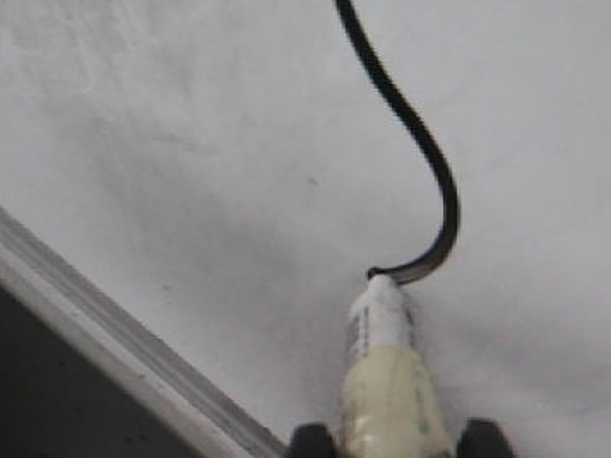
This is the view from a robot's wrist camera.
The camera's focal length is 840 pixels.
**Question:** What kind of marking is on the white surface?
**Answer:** A curved black line

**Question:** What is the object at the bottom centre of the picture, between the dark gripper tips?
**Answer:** It is a marker pen with a pale body.

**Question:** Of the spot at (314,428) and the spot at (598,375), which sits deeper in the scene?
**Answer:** spot at (598,375)

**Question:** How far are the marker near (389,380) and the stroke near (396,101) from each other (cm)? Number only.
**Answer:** 7.4

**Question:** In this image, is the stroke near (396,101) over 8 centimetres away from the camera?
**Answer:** Yes

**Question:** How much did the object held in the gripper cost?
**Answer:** Can't tell from the photo

